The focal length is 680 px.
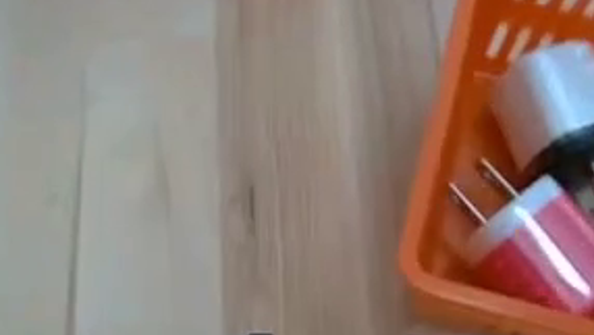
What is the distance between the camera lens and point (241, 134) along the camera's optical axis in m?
0.223

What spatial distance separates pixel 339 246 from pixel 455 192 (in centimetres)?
4.0

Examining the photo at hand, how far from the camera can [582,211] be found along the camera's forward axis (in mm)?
183

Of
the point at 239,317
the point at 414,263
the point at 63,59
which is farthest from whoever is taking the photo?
the point at 63,59

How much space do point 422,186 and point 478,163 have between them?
6.7 centimetres

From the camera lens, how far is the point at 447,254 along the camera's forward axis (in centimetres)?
20.5

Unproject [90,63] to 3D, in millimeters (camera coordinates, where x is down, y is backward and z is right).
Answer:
(-35, -232, -70)

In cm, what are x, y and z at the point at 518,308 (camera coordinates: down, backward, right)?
(3.0, -14.4, 4.8)

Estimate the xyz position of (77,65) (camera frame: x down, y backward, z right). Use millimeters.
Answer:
(-34, -231, -74)

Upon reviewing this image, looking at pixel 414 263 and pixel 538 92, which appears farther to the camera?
pixel 538 92

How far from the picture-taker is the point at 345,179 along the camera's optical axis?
21.7 centimetres

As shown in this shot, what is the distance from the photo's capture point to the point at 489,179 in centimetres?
21.6

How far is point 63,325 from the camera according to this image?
19.2 centimetres

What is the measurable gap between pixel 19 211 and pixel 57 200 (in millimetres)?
12

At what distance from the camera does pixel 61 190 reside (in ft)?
0.691

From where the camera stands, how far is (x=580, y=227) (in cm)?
17.9

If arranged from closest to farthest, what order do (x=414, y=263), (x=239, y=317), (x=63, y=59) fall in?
(x=414, y=263) → (x=239, y=317) → (x=63, y=59)

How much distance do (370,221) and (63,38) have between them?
12.3 centimetres

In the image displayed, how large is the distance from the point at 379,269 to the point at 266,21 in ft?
0.317

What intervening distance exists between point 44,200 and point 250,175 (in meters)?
0.065

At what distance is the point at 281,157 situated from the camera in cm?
21.9

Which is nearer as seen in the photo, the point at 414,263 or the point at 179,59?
the point at 414,263

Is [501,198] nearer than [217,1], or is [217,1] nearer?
[501,198]
